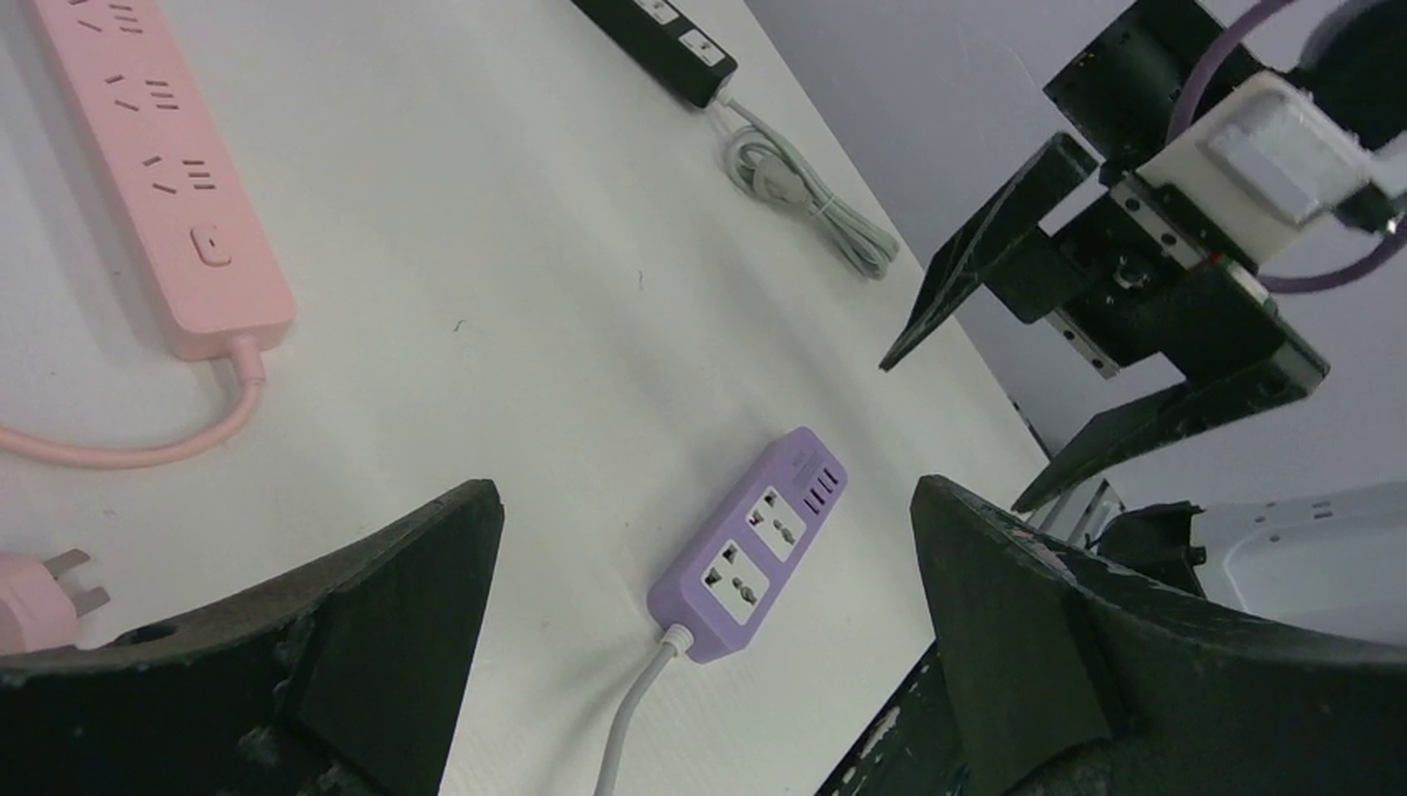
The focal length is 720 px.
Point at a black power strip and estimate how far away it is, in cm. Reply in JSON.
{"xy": [661, 40], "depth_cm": 56.8}
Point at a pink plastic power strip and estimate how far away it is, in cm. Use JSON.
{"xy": [218, 281], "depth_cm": 28.5}
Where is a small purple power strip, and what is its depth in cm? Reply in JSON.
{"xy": [715, 592], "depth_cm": 35.9}
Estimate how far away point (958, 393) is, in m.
0.657
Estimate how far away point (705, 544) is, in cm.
37.1
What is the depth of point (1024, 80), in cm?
69.7
